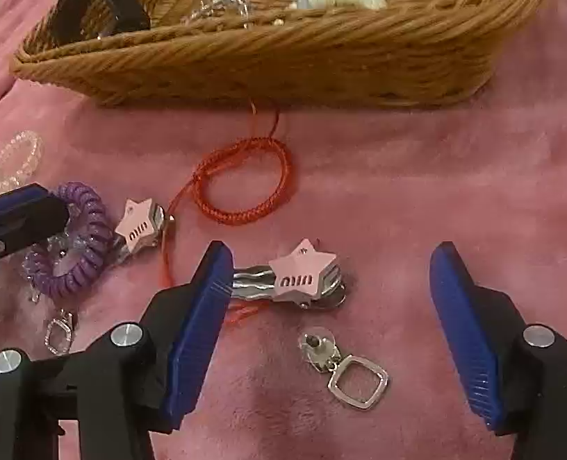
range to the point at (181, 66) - 16.4 cm
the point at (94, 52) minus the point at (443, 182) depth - 2.7 cm
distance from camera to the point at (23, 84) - 31.8 cm
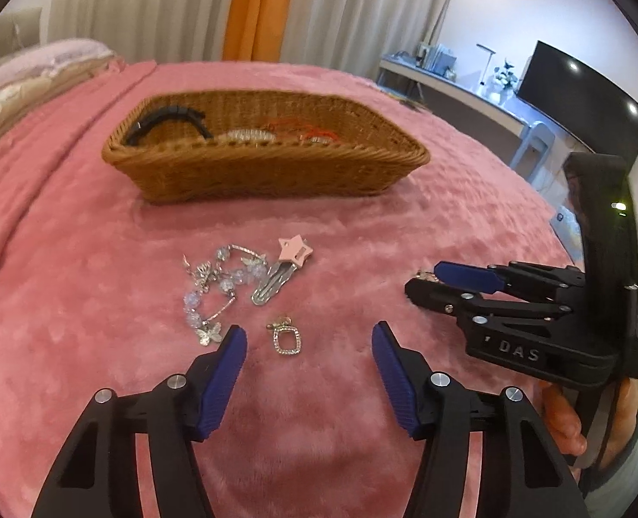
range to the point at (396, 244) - 21.2 cm
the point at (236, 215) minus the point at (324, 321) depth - 4.7 cm
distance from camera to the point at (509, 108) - 132.1 cm
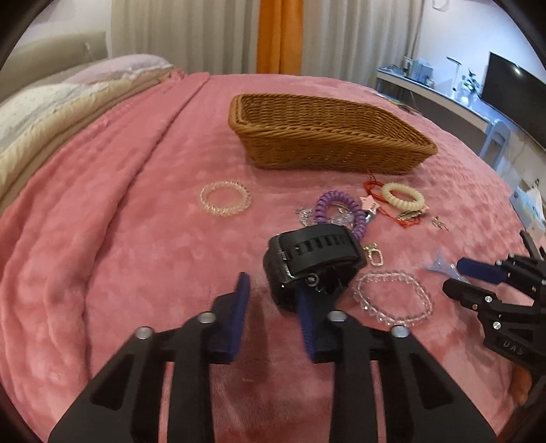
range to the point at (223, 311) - 8.5 cm
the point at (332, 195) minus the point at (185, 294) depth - 5.7 cm
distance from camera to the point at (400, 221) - 19.1 cm
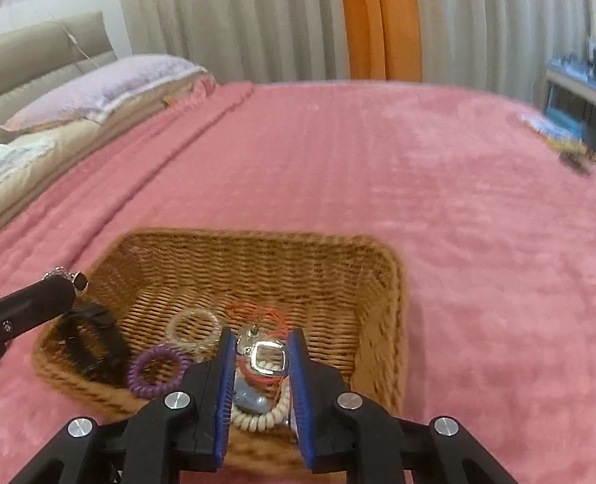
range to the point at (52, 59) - 90.7 cm
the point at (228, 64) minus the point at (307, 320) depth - 142.4 cm
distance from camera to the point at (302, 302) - 28.3 cm
